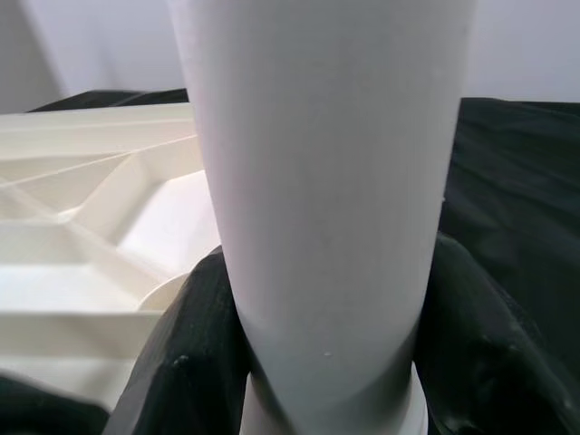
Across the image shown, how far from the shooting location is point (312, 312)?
2.18 inches

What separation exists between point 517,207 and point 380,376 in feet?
0.839

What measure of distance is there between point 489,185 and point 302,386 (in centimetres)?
29.2

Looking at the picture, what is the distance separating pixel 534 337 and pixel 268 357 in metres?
0.042

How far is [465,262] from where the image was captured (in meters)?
0.067

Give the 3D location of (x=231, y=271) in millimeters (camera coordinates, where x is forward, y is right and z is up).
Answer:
(61, -10, -10)

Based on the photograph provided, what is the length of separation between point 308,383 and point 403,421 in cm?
2.7

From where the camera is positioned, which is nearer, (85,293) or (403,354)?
(403,354)

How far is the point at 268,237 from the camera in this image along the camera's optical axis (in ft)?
0.174

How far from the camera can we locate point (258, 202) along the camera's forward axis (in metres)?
0.052

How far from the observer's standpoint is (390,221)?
0.171ft

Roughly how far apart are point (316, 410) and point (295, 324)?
0.020 metres

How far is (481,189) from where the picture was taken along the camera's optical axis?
296mm

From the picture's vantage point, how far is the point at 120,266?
0.215 m

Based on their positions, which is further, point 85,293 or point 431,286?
point 85,293

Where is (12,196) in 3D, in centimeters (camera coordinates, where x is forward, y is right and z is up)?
(26.0, -20.3, 1.1)

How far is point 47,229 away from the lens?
0.788 feet

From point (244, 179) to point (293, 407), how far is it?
0.043 metres

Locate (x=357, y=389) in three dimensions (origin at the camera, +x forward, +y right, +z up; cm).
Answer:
(6.3, 1.1, -3.0)

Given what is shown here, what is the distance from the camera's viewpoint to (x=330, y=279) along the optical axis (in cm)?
5.3
